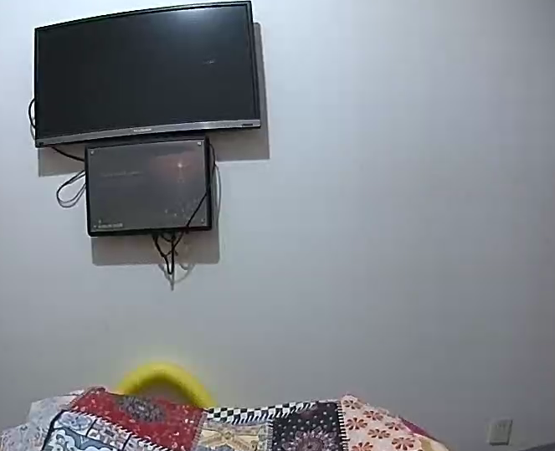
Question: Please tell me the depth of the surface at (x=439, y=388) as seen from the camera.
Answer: 5.5 feet

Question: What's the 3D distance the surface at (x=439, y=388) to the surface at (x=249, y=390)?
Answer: 2.2 feet

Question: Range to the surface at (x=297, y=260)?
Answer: 5.4 feet

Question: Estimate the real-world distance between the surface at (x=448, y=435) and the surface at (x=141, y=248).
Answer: 4.1 feet

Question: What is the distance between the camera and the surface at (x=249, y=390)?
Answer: 5.4 feet

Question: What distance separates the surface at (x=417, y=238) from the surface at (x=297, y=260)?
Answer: 1.3 feet

